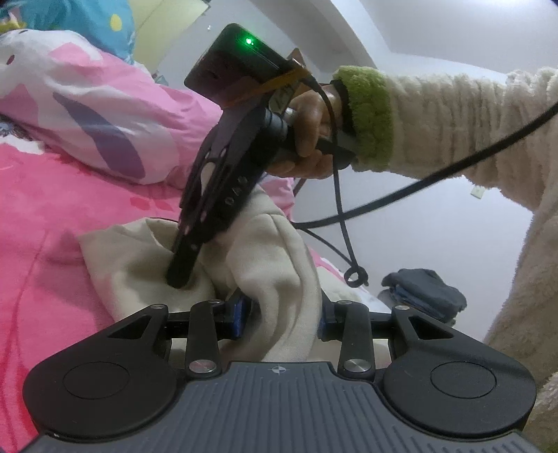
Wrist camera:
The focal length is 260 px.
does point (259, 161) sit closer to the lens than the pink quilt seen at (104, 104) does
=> yes
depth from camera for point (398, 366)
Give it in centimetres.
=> Close to 5.7 centimetres.
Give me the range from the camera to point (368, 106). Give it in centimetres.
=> Roughly 22.8 centimetres from the viewpoint.
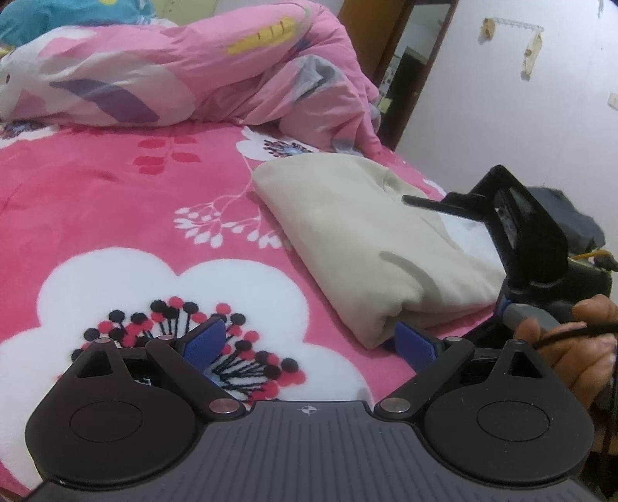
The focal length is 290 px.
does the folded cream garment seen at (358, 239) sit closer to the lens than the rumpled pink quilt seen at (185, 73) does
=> yes
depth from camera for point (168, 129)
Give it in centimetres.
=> Close to 45.3 centimetres.
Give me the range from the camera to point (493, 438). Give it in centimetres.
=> Roughly 4.4 centimetres from the viewpoint.
